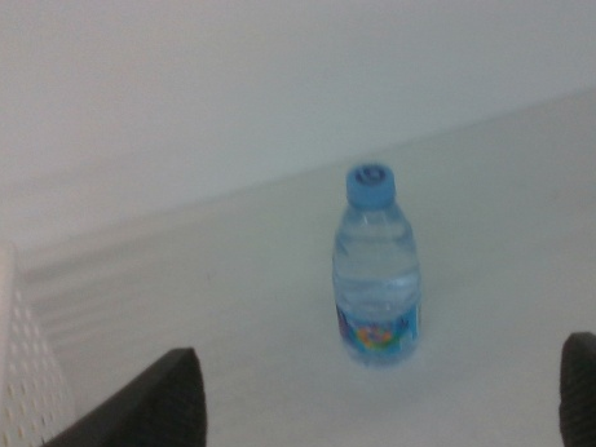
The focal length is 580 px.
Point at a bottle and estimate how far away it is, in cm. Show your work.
Pixel: (376, 275)
Opposite edges: (333, 266), (418, 262)
Size in pixels = sqrt((418 - 333)^2 + (266 - 262)^2) = 85 px
Physical size ≈ 6.3 cm
Depth = focal length * physical size / size in pixels = 580 * 6.3 / 85 = 43.0 cm
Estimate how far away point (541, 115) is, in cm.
76.6
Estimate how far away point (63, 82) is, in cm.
53.4
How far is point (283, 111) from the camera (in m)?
0.645
